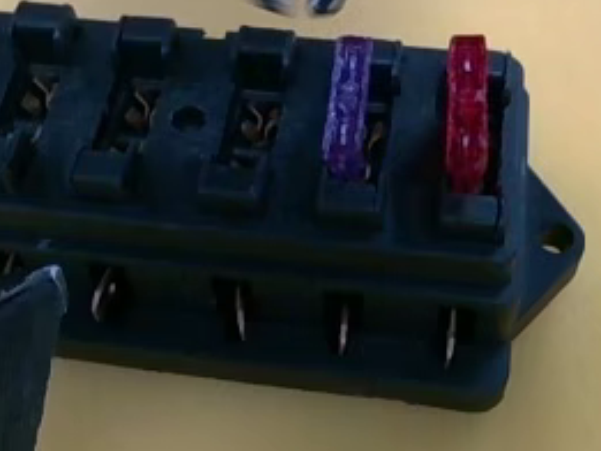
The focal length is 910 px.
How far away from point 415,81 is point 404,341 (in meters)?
0.036

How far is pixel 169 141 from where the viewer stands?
12.3 centimetres

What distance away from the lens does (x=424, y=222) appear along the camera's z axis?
0.114 metres

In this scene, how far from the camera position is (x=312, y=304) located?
0.122m

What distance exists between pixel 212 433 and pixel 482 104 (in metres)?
0.058

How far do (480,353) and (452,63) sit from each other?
0.039 meters

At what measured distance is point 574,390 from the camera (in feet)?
0.427

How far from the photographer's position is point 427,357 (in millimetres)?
125

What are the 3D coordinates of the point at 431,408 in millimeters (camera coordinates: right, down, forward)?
(18, 26, 130)

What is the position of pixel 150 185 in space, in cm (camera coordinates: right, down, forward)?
(-2.0, -0.6, 11.9)

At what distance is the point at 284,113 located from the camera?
125mm

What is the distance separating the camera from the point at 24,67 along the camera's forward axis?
0.429ft

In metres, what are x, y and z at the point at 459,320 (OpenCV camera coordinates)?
(0.021, 0.012, 0.121)

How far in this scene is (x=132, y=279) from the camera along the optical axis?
125 millimetres

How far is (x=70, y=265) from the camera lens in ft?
0.406

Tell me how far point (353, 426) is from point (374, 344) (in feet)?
0.041

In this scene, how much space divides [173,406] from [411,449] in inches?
1.34
